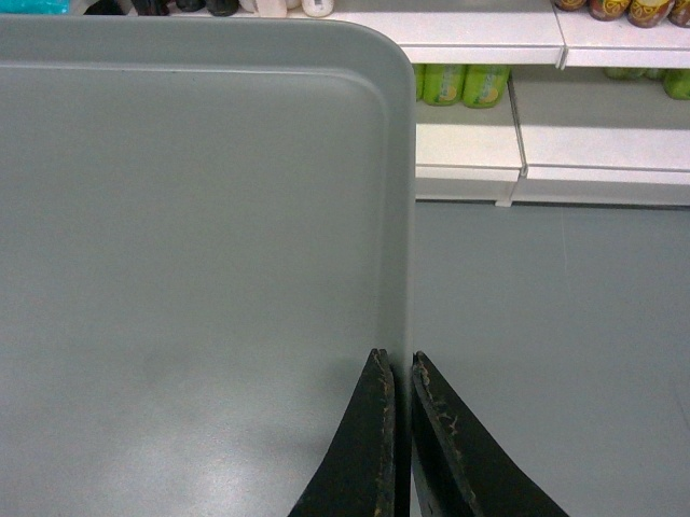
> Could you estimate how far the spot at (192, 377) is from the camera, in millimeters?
106 mm
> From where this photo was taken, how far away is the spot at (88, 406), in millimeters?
105 mm
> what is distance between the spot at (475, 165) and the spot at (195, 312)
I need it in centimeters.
98.2 cm
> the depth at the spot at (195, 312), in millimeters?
115 mm
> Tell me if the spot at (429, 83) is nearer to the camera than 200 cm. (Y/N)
Y
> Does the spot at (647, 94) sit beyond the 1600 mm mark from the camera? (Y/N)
N
